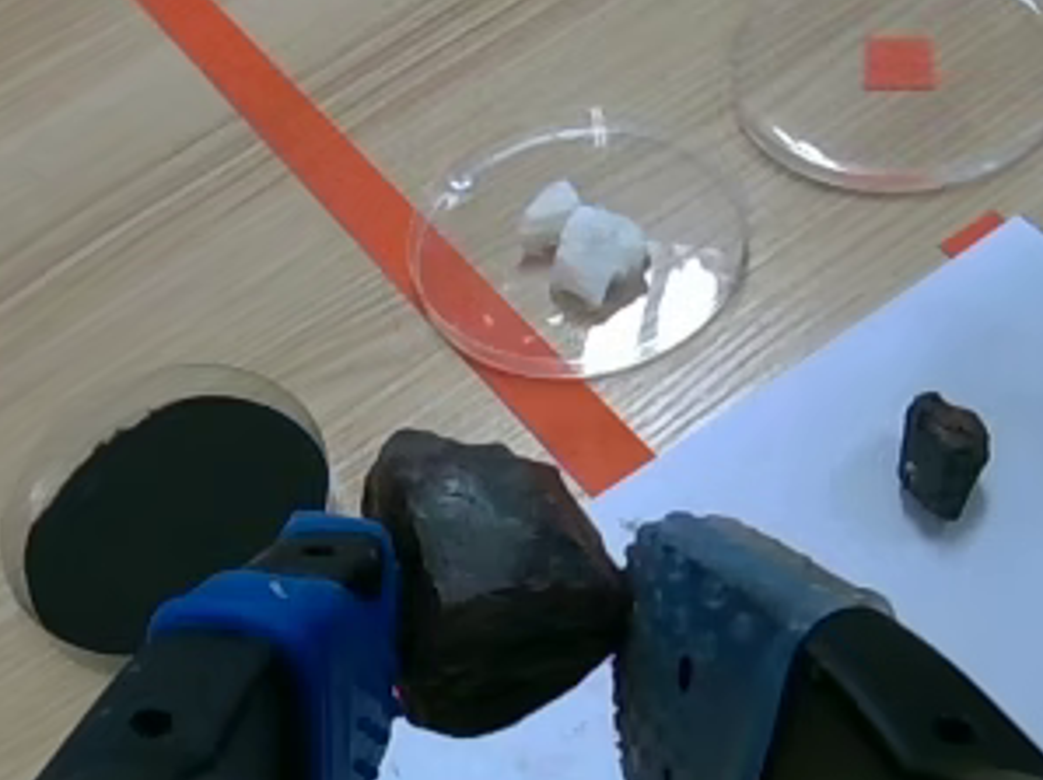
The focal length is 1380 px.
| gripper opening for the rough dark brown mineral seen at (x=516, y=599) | 0.8 inches. |
